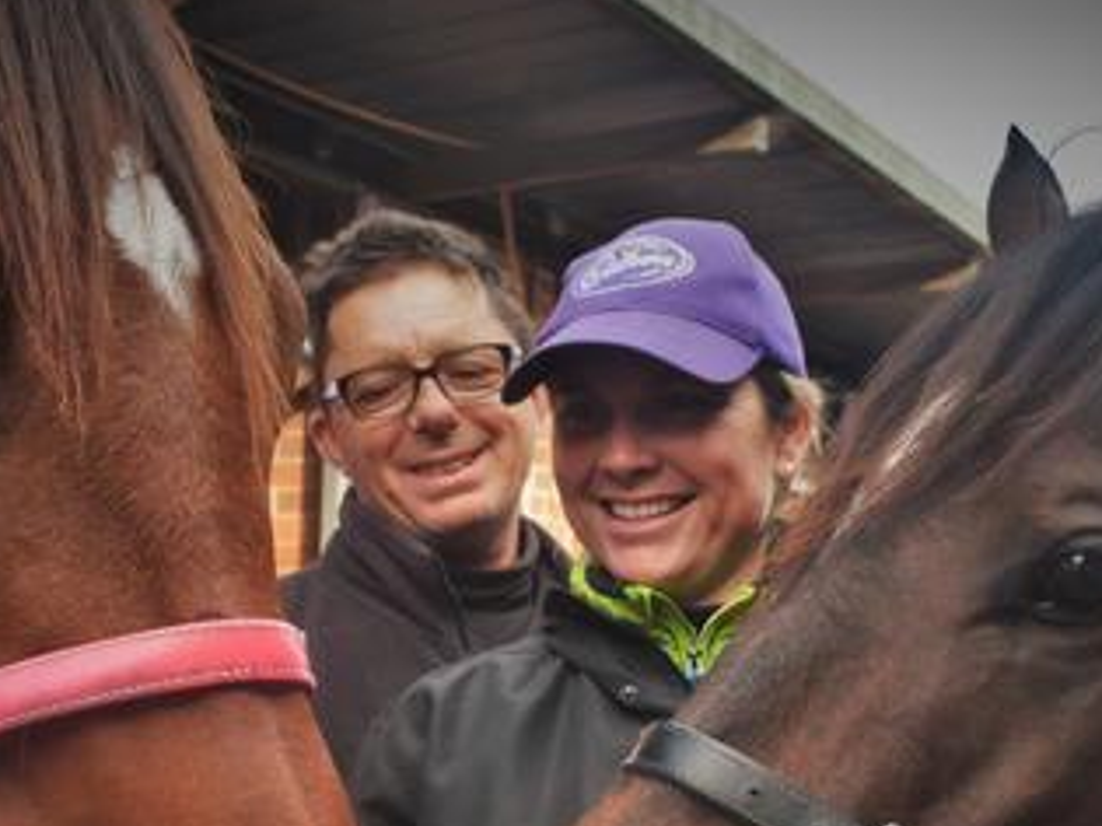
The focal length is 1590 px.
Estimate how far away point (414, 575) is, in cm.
130.9
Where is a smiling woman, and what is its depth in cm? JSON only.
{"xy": [634, 593], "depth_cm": 100.3}
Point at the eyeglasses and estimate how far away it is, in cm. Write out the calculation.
Pixel: (407, 379)
Endpoints: (323, 400), (512, 365)
Size in the image = √((512 - 323)² + (400 - 365)²) = 192 px
Real size ≈ 15.5 cm
Depth = focal length × real size / size in the image = 1590 × 15.5 / 192 = 128.4 cm
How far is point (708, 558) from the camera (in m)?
1.02
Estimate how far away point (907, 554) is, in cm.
74.5
